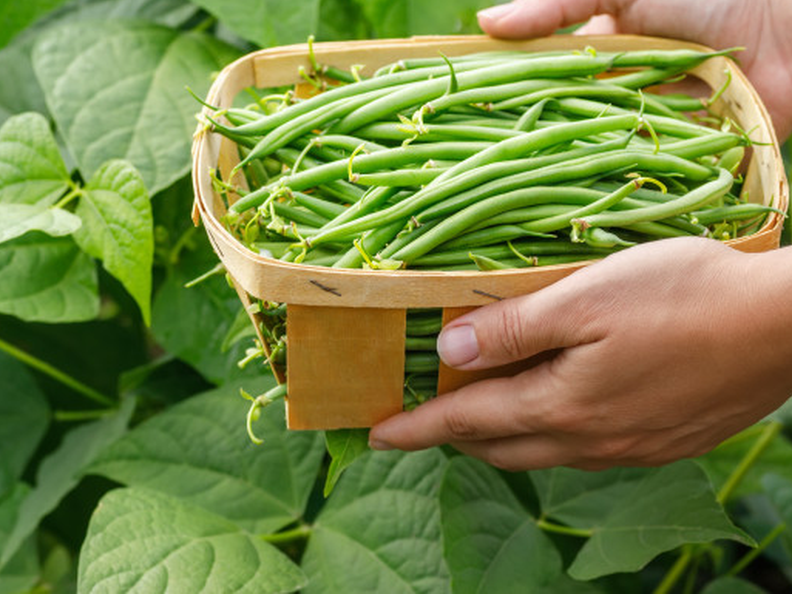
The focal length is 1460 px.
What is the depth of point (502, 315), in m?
0.504
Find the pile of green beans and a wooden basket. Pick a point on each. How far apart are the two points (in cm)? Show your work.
Pile of green beans: at (482, 161), depth ≈ 53.3 cm
Wooden basket: at (374, 300), depth ≈ 49.8 cm
Offset in the image plane ≈ 6.2 cm
Depth offset = 53.3 - 49.8 = 3.5 cm
Straight-line distance = √(offset in the image plane² + depth offset²) = √(6.2² + 3.5²) = 7.1 cm
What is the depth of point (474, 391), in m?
0.540
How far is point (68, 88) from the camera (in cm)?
65.8
